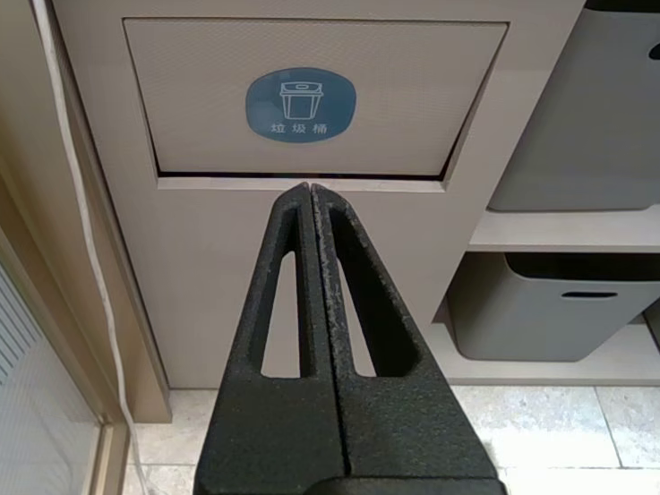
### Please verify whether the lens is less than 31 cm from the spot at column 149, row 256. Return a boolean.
false

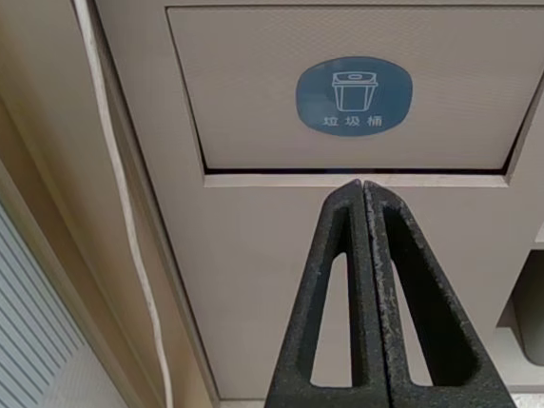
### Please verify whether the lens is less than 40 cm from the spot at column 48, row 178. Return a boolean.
false

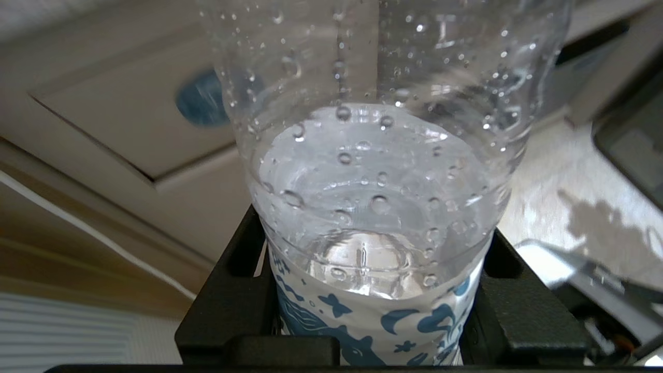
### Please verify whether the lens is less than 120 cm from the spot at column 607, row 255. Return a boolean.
true

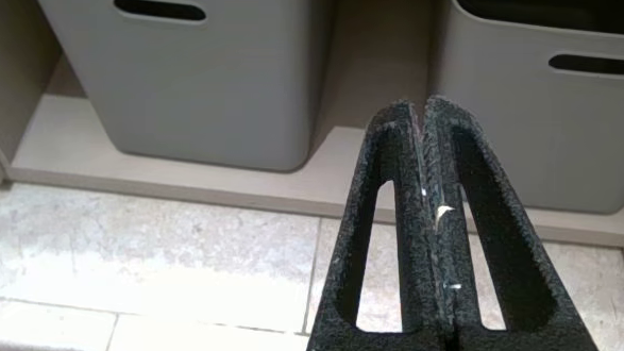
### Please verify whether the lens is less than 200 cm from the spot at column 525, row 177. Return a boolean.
true

